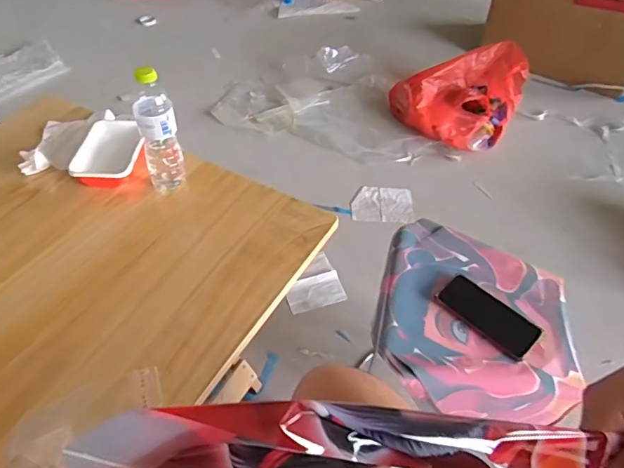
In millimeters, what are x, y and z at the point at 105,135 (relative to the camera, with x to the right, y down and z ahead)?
(-420, -200, 960)

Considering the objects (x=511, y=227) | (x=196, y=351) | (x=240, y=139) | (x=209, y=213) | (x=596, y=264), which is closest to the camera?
(x=196, y=351)

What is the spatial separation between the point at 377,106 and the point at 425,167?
0.375 metres

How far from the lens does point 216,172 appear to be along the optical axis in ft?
3.050

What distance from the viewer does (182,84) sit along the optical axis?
2077 millimetres

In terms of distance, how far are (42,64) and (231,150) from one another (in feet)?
3.582

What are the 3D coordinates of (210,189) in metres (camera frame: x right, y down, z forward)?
(-0.192, -0.084, 0.905)

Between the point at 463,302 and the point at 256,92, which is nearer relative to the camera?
the point at 463,302

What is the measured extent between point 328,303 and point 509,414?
62.6 cm

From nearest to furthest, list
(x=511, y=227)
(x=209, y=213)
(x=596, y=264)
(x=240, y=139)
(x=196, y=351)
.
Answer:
(x=196, y=351), (x=209, y=213), (x=596, y=264), (x=511, y=227), (x=240, y=139)

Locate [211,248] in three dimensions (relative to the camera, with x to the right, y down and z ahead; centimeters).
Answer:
(-16.8, 2.4, 79.8)

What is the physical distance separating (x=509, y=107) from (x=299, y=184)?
78.6cm

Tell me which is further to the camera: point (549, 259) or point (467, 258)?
point (549, 259)

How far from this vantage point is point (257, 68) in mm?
2188

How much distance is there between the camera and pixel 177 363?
64.7 cm

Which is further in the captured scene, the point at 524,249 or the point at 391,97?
the point at 391,97

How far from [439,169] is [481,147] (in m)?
0.153

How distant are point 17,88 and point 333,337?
5.769 ft

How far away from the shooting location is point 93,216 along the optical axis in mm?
836

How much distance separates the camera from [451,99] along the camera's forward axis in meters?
1.776

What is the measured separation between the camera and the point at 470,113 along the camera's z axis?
1763 millimetres

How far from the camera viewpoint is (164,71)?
215.8 cm

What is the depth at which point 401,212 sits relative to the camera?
157.0cm
